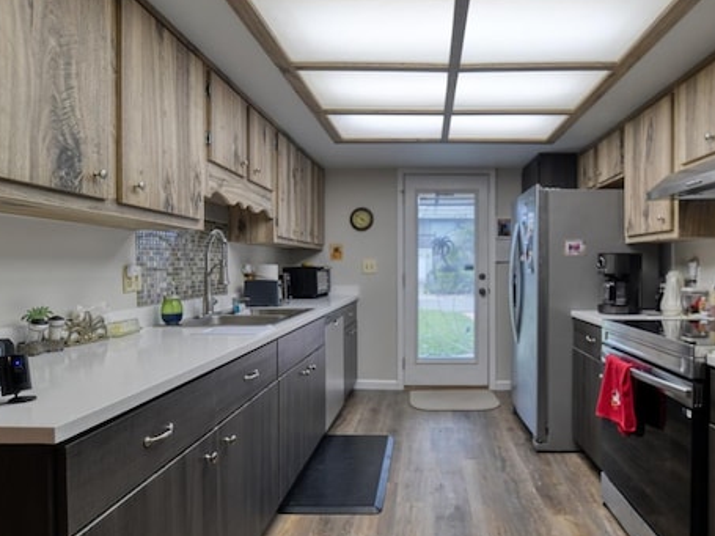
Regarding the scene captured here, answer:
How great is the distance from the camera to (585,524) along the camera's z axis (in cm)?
207

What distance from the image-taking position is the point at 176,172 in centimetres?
200

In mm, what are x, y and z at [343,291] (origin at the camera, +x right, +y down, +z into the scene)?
(-114, 228, 4649)

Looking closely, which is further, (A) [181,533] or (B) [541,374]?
(B) [541,374]

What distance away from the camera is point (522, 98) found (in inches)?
102

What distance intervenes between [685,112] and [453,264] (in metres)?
2.50

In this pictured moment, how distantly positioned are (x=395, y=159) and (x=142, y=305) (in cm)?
252

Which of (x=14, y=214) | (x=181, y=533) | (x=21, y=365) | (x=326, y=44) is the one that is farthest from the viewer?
(x=326, y=44)

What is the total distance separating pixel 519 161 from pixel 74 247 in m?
3.38

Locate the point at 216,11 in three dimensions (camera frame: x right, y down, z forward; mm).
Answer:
(-500, -921, 1877)

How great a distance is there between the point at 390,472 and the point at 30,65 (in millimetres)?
2363

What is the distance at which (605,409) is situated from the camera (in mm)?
2074

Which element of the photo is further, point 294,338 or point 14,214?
point 294,338

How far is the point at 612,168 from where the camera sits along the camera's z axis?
10.3ft

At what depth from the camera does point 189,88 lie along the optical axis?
83.6 inches

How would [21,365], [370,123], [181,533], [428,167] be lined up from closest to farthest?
[21,365], [181,533], [370,123], [428,167]

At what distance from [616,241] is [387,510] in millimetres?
2076

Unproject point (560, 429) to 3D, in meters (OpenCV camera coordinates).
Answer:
(1.27, 1.01, 2.92)

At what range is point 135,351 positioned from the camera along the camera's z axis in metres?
1.67

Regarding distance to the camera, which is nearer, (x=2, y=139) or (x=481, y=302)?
(x=2, y=139)

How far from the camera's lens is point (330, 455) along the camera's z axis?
2.95m

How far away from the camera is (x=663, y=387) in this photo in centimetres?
164

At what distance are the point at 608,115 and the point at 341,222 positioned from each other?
250 cm
